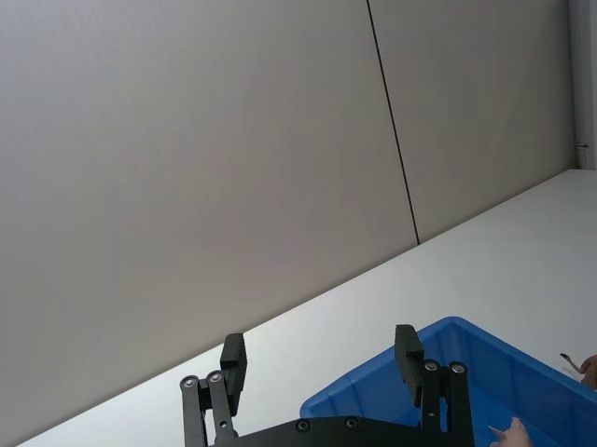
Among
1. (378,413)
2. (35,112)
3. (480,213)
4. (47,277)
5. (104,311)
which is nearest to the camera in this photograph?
(378,413)

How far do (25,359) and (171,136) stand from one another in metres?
0.34

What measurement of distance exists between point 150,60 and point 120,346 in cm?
38.6

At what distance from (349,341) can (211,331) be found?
212mm

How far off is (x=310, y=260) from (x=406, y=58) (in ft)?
1.21

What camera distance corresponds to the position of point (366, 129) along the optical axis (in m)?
0.60

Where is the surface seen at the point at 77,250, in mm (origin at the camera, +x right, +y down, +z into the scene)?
(-282, 41, 464)

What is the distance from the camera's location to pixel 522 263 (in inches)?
20.85

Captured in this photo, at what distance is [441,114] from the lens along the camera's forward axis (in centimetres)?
64.8

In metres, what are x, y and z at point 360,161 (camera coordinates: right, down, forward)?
(0.099, -0.093, 0.605)

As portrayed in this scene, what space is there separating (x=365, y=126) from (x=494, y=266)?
0.961 ft

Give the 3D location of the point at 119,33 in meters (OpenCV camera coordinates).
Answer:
(-0.219, -0.225, 0.443)

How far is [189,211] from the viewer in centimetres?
51.2

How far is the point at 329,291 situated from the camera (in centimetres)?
61.2

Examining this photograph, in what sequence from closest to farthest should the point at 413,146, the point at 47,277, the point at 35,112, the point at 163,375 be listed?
the point at 35,112 < the point at 47,277 < the point at 163,375 < the point at 413,146

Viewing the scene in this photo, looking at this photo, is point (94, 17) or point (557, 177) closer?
point (94, 17)

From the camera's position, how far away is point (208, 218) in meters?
0.52

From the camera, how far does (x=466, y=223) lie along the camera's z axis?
69.7 cm

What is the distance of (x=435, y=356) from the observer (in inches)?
13.90

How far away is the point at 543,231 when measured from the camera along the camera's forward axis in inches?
23.30

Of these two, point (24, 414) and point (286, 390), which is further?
point (24, 414)

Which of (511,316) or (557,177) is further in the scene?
(557,177)

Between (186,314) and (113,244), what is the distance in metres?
0.14
